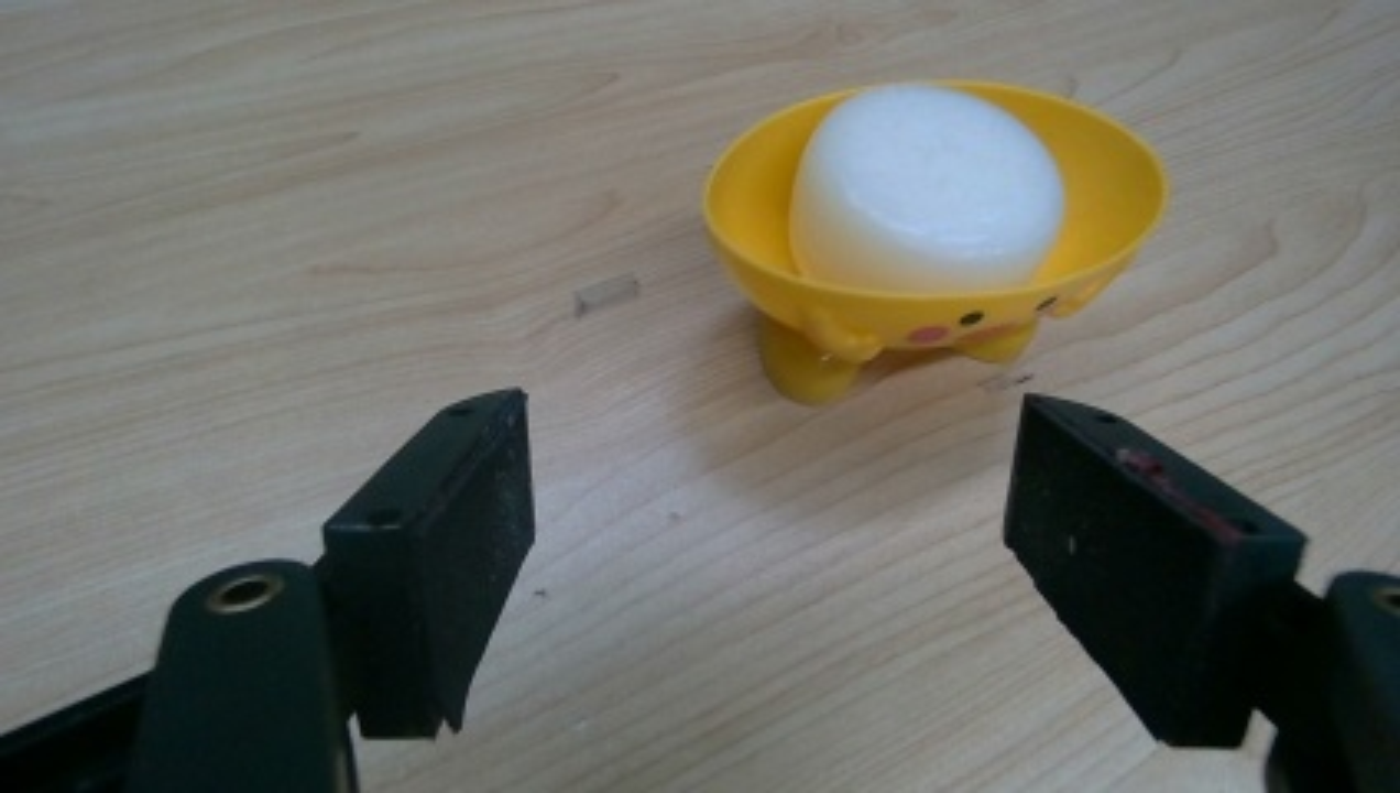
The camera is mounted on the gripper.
Need the closer of the wooden table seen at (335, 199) and the white block to the camera.
=> white block
To pick up the white block, how wide is it across in inches? Just the number.
=> 2.5
